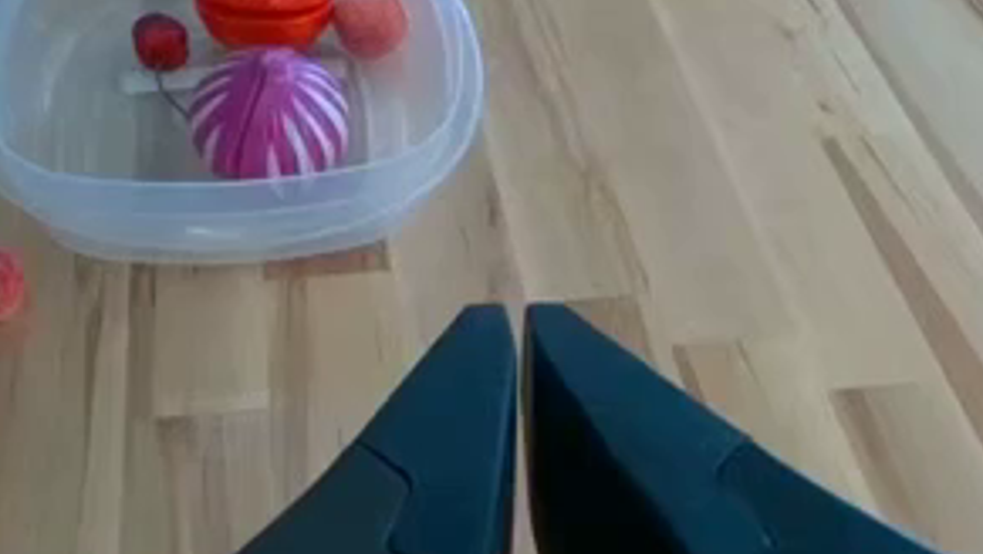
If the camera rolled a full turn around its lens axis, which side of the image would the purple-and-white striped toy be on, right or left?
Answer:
left
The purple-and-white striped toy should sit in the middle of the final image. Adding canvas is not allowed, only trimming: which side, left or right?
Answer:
right
